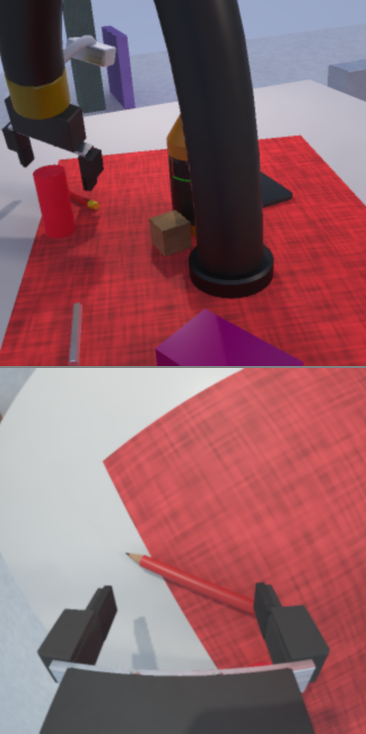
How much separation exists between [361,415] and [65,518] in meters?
0.288

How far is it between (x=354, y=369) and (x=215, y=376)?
12.6 cm

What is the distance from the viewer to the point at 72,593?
235 mm

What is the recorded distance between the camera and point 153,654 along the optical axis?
21.4cm

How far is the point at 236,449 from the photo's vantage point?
171mm

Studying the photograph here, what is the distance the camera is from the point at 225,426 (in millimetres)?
171

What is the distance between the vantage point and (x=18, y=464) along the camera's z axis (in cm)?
24.5

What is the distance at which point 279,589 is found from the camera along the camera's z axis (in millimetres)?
174

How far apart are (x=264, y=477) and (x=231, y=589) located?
90 mm

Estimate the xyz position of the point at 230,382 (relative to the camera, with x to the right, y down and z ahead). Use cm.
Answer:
(3.7, -14.0, 16.5)

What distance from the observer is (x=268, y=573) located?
0.575ft

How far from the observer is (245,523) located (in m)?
0.176

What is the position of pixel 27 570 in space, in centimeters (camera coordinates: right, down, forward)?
(-19.1, 2.4, 25.5)

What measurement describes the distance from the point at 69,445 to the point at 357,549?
282 millimetres

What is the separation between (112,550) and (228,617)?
0.384 ft

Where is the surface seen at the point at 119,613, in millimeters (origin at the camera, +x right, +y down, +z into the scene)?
(-60, 59, 219)

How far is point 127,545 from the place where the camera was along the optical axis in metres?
0.208
